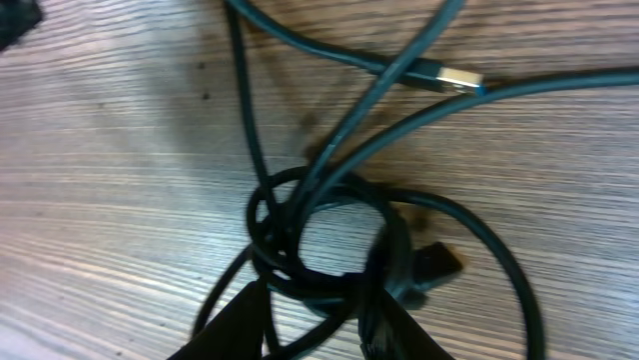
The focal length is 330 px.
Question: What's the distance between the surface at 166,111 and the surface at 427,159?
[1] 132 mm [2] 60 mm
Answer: [1] 132 mm

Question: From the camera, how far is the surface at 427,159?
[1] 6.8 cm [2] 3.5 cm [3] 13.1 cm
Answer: [3] 13.1 cm

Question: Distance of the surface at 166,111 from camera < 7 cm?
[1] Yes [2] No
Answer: [2] No

